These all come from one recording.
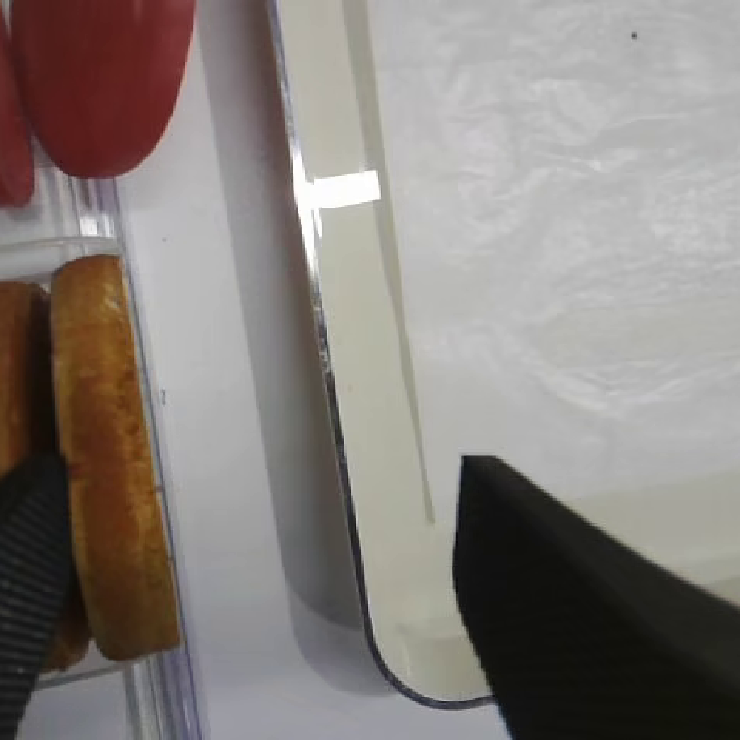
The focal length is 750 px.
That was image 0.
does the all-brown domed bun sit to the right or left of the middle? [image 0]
left

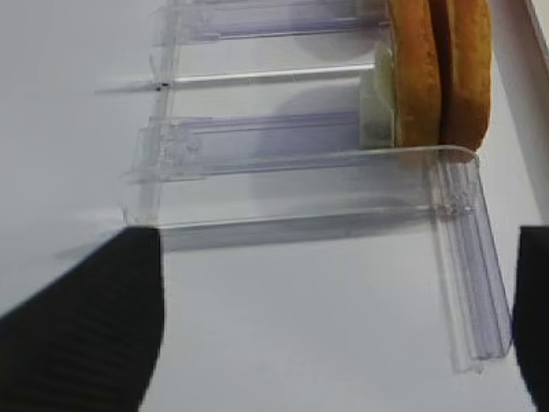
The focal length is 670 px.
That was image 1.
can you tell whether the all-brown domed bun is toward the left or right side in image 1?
right

